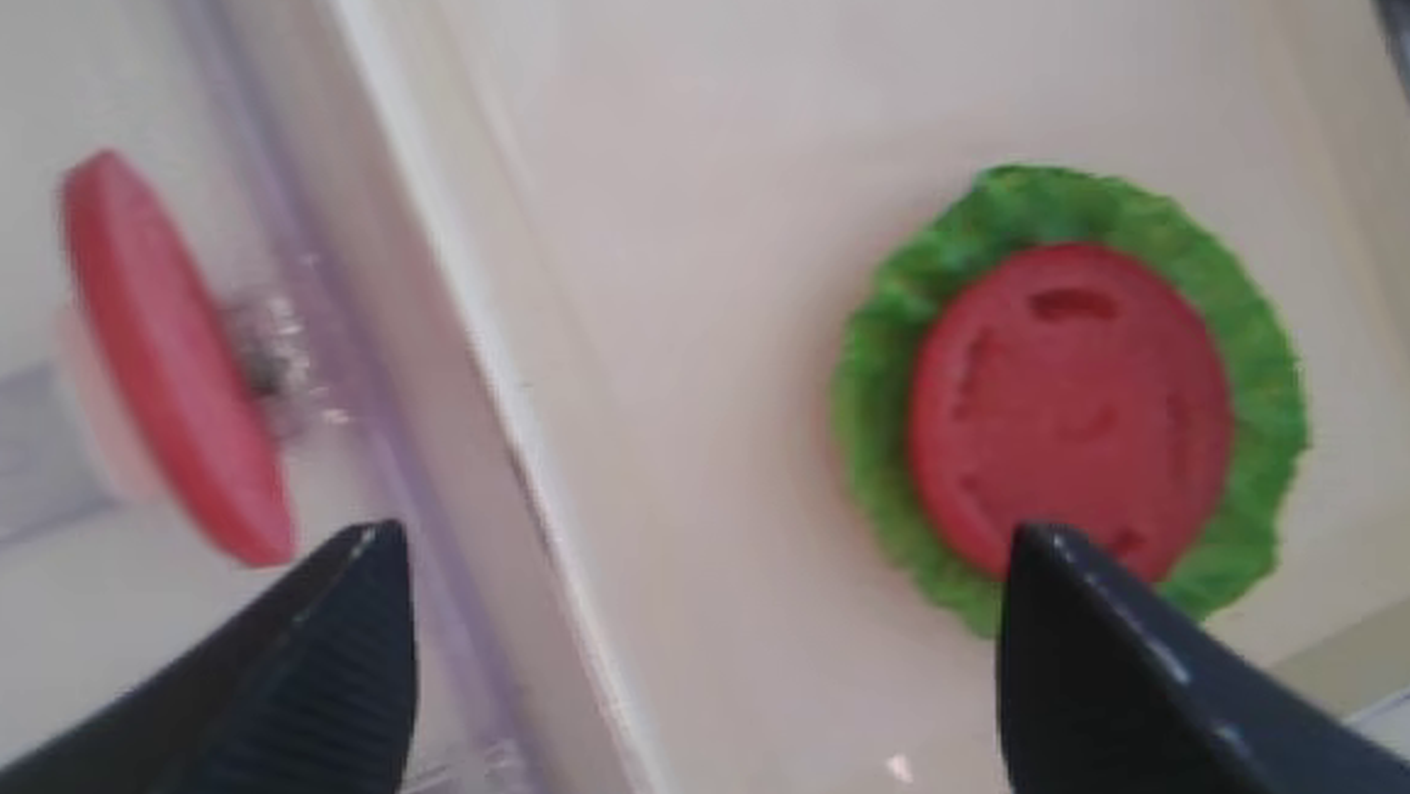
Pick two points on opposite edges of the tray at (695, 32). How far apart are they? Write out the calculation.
Real size: about 24.2 cm
Edge pixels: (493, 384), (1381, 40)
Size in the image = sqrt((1381 - 493)^2 + (384 - 40)^2) = 952 px
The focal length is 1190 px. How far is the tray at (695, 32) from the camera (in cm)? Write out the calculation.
Depth = focal length * real size / size in the image = 1190 * 24.2 / 952 = 30.2 cm
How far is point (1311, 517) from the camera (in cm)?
32.5
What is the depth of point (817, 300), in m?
0.30
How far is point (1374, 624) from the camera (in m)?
0.32
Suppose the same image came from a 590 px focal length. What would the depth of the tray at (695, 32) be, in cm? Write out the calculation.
Depth = focal length * real size / size in the image = 590 * 24.2 / 952 = 15.0 cm
